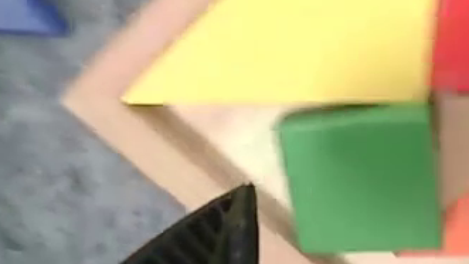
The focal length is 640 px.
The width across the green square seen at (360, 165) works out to 3.4 centimetres.
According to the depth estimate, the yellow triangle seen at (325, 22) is 14.0 centimetres from the camera.
